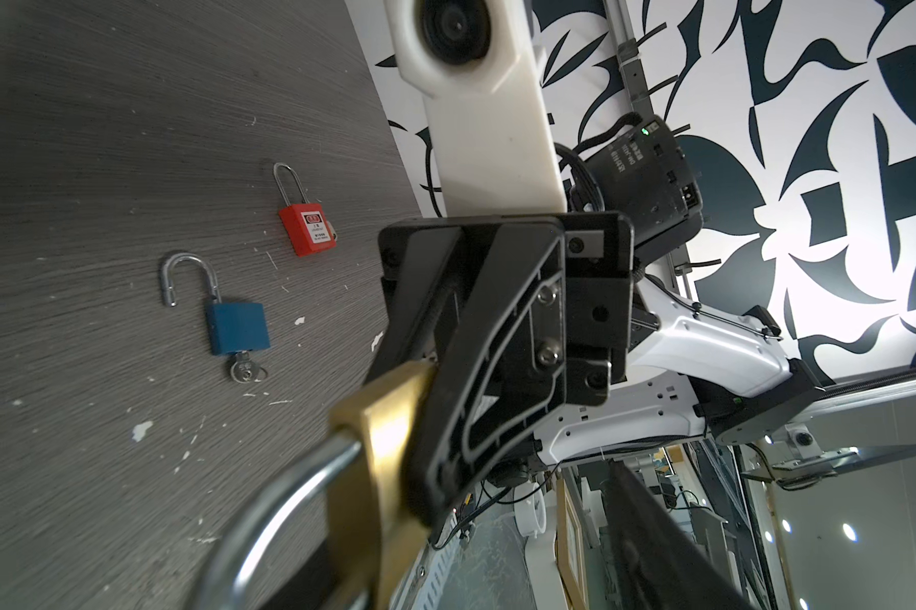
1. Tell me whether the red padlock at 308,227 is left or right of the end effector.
Left
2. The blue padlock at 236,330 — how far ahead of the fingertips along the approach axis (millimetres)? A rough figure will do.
155 mm
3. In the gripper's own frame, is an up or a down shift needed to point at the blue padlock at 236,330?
Down
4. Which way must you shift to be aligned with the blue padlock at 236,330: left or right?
Left
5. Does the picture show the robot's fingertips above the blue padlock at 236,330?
No
